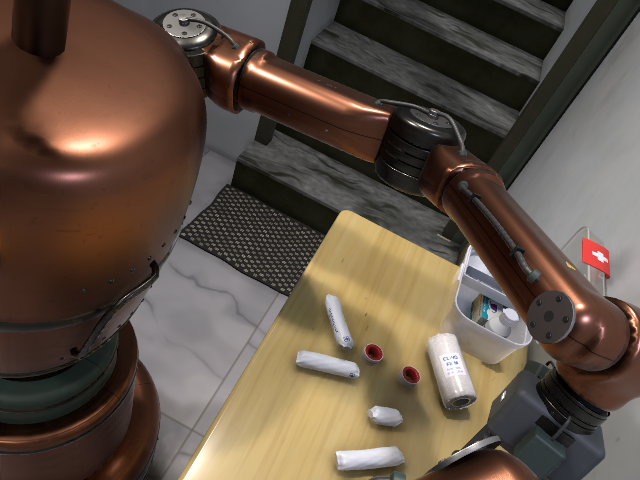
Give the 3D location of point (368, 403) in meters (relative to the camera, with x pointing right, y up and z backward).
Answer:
(0.076, -0.255, -0.825)

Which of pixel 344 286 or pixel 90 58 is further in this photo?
pixel 344 286

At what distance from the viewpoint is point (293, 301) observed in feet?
3.006

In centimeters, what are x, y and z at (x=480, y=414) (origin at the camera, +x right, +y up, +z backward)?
(26.6, -28.9, -87.4)

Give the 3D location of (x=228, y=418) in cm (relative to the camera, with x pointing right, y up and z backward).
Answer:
(-12.9, -25.1, -74.2)

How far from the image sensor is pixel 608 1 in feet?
4.917

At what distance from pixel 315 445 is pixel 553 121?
140.7 cm

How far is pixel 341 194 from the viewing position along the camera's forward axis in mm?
2179

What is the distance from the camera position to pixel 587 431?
0.490m

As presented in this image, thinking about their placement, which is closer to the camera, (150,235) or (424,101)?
(150,235)

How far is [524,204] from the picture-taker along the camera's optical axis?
5.154 feet

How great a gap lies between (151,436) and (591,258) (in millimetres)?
1061

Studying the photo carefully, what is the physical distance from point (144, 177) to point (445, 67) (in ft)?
7.159

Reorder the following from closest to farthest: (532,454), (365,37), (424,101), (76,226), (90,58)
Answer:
(532,454) < (76,226) < (90,58) < (424,101) < (365,37)

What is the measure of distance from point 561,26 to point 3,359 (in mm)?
2596

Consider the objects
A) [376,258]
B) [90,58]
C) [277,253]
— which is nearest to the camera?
[90,58]

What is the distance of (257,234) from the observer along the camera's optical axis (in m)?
2.103

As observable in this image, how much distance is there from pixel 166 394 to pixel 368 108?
1.184 metres

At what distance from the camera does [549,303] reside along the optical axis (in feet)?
1.471

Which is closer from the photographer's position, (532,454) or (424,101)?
(532,454)

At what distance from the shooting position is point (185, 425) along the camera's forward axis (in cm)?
151.7

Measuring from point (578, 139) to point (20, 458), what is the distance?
4.772ft

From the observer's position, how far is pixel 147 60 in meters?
0.633
